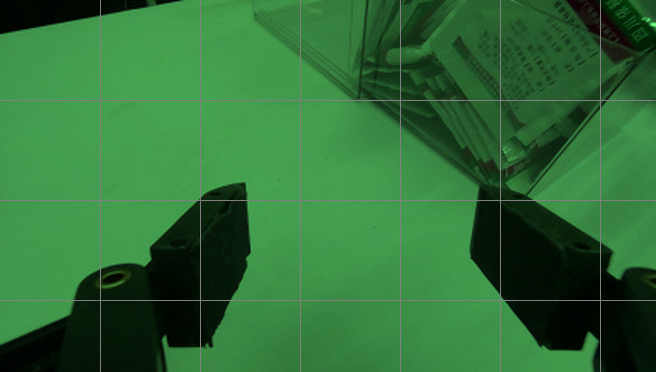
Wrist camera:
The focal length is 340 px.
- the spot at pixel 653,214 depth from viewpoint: 0.293 m
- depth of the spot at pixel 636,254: 0.266 m
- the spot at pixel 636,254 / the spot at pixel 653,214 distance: 0.057 m
